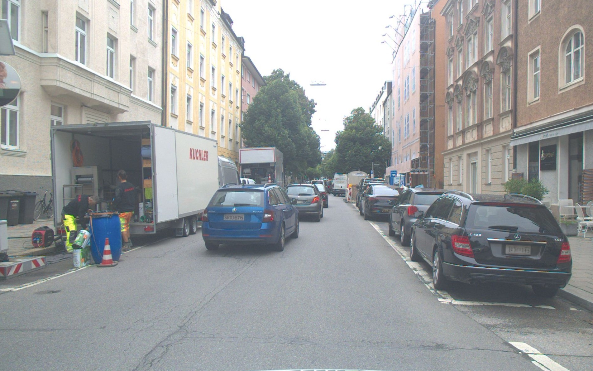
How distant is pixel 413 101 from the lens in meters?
44.2

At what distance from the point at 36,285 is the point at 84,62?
1587 centimetres

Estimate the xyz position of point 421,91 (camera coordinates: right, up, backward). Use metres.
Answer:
(12.00, 8.55, -48.05)

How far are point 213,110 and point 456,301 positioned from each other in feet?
134

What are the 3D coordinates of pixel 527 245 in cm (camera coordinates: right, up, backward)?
(310, -77, -672)

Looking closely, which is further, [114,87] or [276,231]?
[114,87]

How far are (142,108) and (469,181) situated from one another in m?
20.2

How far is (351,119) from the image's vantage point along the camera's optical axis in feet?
231

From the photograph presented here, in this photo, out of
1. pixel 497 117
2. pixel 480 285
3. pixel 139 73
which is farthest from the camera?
pixel 139 73

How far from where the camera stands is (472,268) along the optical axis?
6746 mm

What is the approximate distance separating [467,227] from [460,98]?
2840 centimetres

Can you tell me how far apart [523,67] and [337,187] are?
40098 millimetres

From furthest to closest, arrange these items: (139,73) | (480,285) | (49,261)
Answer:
(139,73) > (49,261) > (480,285)

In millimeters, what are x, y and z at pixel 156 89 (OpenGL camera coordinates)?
(-8623, 5675, -31068)

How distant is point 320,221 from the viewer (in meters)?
19.8

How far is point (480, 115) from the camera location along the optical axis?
28845 millimetres

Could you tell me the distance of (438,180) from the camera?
1633 inches

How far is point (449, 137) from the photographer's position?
3660 cm

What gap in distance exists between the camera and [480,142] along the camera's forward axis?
94.6ft

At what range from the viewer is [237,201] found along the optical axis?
1047 centimetres

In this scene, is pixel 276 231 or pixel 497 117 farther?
pixel 497 117

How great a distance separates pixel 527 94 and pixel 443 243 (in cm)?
1752

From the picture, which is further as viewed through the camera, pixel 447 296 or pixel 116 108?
pixel 116 108
